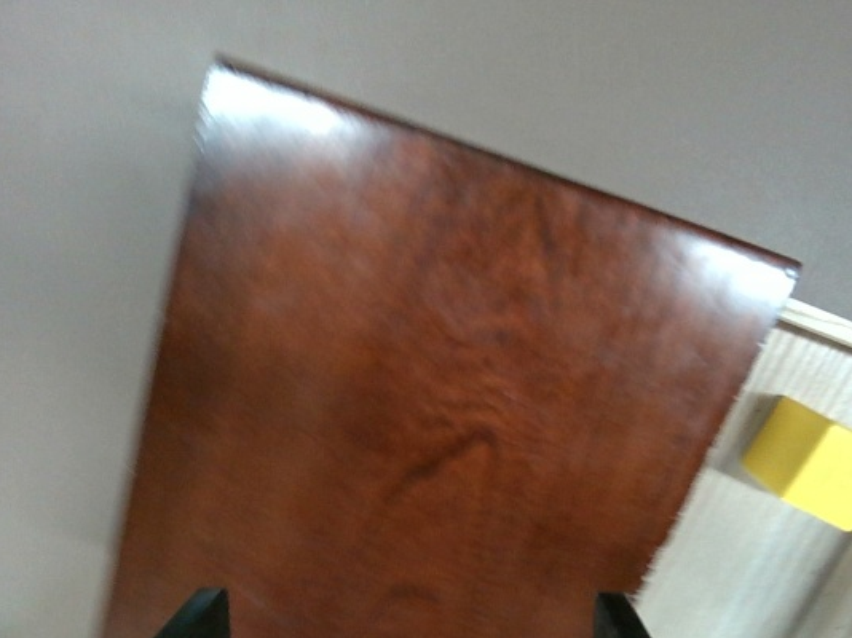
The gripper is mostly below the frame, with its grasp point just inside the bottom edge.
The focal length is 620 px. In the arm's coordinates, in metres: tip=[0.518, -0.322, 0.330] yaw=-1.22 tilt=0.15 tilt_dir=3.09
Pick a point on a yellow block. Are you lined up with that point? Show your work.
Yellow block: at (825, 469)
Where the gripper would land: (444, 459)
Gap right in the picture ≈ 0.199 m
Gap up in the picture ≈ -0.022 m
Picture right, in the arm's axes = (cos(yaw), sin(yaw)) = (cos(-1.22), sin(-1.22)) = (0.344, -0.939)
Picture up, in the arm's axes = (-sin(yaw), cos(yaw)) = (0.939, 0.344)
Move = gap right × picture right + gap up × picture up = 0.199 × (0.344, -0.939) + (-0.022) × (0.939, 0.344) = (0.048, -0.194) m
Target = tip + move = (0.518, -0.322) + (0.048, -0.194) = (0.566, -0.516) m
Length of the move = √(0.048² + (-0.194)²) = 0.200 m
Lined up (within 0.02 m)? 0.200 ≥ 0.02, so no
